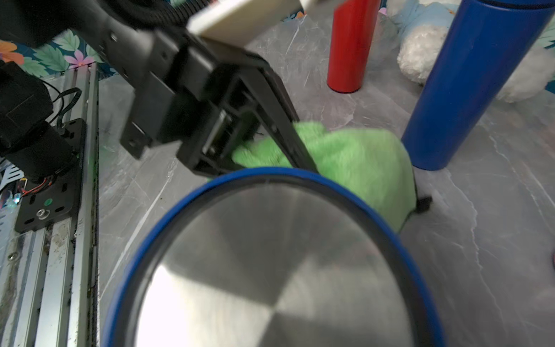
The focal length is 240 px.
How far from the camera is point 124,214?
0.307 metres

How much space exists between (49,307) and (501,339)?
431mm

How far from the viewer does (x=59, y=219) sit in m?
0.298

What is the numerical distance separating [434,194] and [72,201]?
46.3 cm

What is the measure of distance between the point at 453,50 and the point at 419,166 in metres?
0.147

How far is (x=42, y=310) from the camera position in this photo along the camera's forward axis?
0.246 metres

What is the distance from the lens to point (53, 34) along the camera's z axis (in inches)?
4.94

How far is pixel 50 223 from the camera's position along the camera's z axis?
29.6 centimetres

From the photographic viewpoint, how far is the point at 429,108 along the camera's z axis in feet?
0.870

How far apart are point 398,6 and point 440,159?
0.850 feet

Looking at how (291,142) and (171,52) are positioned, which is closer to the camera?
(171,52)

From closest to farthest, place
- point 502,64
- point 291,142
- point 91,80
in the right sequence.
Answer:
1. point 291,142
2. point 502,64
3. point 91,80

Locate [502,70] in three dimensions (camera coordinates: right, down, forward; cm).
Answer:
(18.9, -8.1, 20.7)

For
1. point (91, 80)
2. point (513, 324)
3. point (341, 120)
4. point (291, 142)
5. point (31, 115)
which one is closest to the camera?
point (291, 142)

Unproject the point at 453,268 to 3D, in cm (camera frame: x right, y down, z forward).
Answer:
(17.6, 8.8, 26.1)

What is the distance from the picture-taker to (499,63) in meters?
0.201

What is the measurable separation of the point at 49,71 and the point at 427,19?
0.753m

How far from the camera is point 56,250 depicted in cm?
27.9

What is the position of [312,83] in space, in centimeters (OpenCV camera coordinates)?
(6.5, -16.0, 44.6)

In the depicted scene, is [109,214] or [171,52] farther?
[109,214]

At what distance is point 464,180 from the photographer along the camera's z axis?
1.041 ft

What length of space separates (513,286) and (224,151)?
30.0 cm
